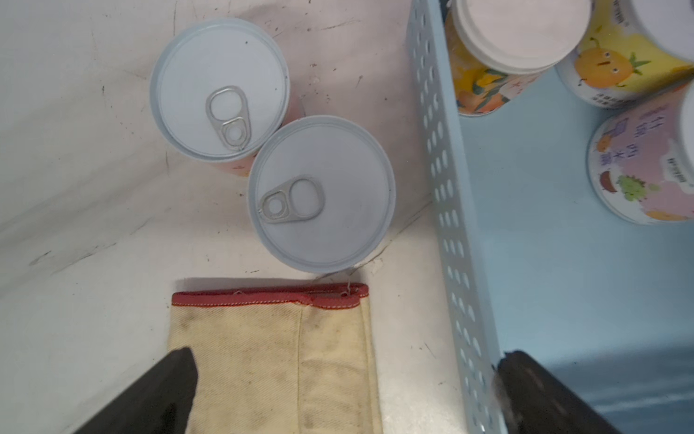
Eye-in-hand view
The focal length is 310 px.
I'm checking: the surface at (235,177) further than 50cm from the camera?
no
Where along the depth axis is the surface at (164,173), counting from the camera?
22.3cm
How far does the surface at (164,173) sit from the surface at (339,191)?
14.0cm
